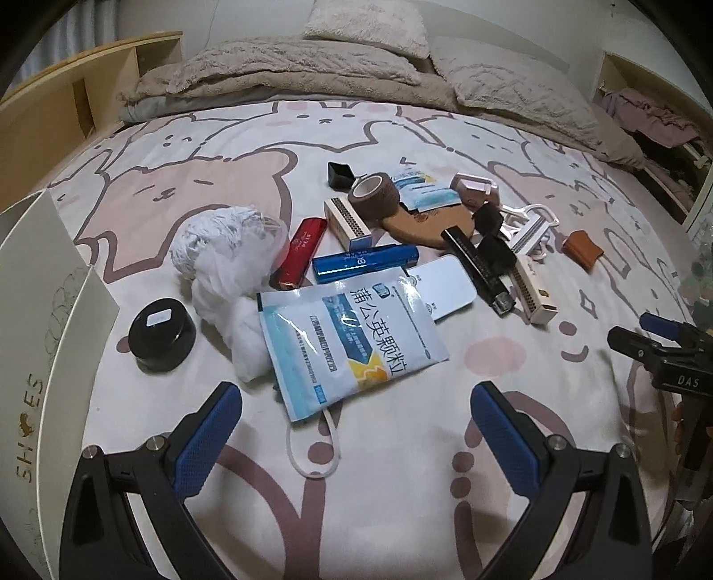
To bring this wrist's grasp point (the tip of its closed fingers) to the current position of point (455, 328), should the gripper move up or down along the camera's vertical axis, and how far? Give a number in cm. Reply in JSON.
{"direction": "up", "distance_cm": 2.0}

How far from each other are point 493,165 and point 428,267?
0.311 meters

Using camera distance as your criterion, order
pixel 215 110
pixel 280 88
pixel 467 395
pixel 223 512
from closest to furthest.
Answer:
pixel 223 512
pixel 467 395
pixel 215 110
pixel 280 88

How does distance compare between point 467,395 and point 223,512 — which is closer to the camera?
point 223,512

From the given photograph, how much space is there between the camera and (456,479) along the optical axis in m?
0.116

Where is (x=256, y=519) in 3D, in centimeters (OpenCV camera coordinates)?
(-4.8, 10.5, 9.8)

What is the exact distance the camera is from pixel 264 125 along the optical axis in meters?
0.396

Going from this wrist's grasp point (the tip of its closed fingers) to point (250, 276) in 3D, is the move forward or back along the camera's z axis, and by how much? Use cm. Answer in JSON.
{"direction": "forward", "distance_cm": 2.1}

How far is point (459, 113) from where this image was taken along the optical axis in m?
0.576

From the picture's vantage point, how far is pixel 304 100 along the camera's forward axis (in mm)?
537

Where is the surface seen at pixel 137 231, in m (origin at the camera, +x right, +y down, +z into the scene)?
(-0.235, -0.081, 0.221)

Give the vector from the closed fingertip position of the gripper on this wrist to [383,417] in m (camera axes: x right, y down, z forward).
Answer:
(0.016, 0.025, 0.008)

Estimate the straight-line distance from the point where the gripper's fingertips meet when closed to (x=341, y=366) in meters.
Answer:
0.010

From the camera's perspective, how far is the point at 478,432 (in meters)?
0.132

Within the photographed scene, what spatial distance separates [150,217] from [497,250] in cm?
35.2

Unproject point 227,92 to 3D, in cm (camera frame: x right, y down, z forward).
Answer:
(-31.2, -52.9, 46.9)

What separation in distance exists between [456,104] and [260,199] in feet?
2.134

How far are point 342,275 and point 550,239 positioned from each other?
0.832 ft

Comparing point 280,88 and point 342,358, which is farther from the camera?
point 280,88

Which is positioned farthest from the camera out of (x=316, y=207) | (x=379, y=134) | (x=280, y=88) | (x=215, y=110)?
(x=280, y=88)

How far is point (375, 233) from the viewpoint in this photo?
0.763 feet

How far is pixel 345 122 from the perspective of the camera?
0.404 meters

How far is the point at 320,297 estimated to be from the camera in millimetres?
157

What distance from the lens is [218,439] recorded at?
0.084 metres

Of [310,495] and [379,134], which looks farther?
[379,134]

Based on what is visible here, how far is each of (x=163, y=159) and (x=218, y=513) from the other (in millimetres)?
477

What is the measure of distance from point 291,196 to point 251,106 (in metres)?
0.426
